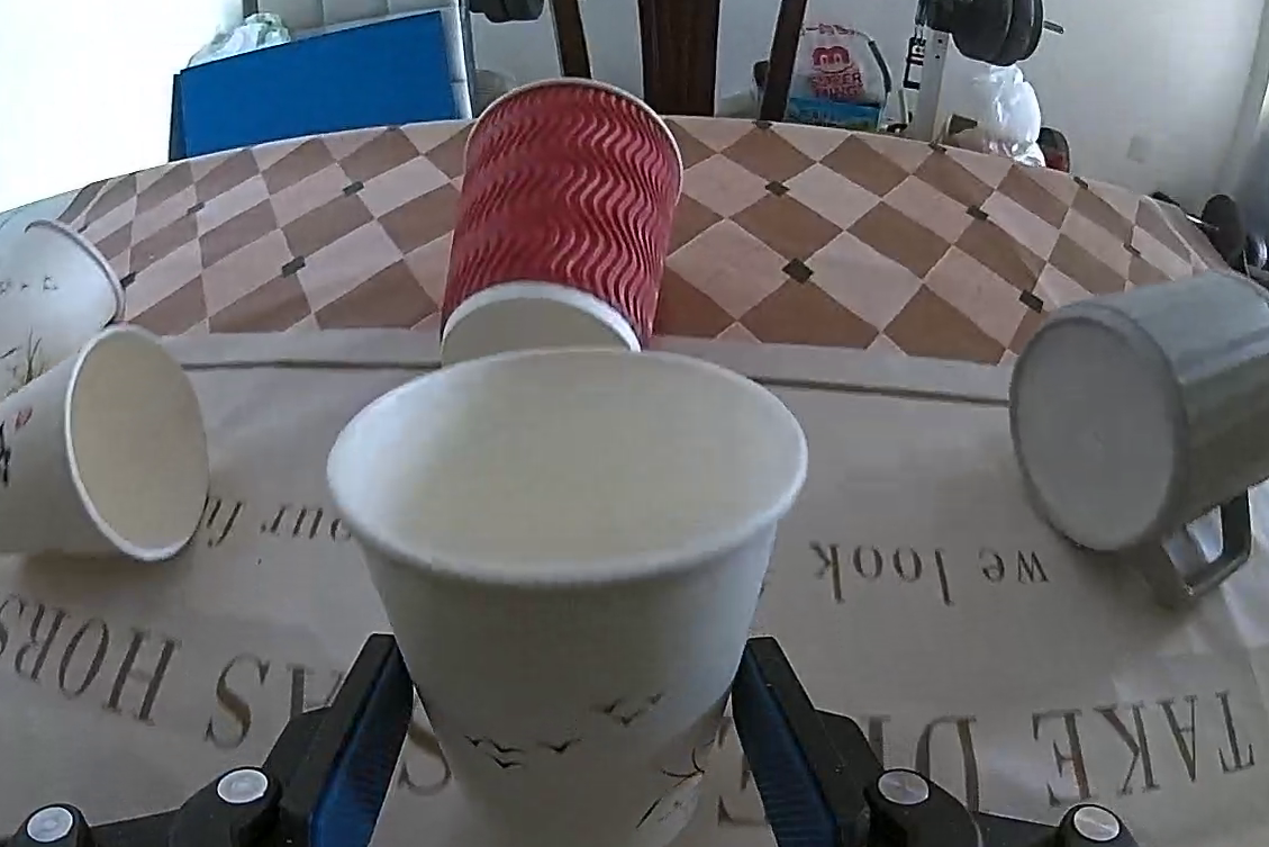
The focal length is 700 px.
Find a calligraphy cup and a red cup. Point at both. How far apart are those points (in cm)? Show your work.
Calligraphy cup: pixel (54, 295), depth ≈ 25.5 cm
Red cup: pixel (572, 168), depth ≈ 21.4 cm
Gap across the image ≈ 24.6 cm
Depth gap = 25.5 − 21.4 = 4.1 cm
Distance = √(gap across the image² + depth gap²) = √(24.6² + 4.1²) = 24.9 cm
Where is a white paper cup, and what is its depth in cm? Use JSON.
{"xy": [91, 462], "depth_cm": 16.9}
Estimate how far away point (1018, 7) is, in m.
1.170
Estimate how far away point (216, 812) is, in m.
0.065
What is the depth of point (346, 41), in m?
0.896
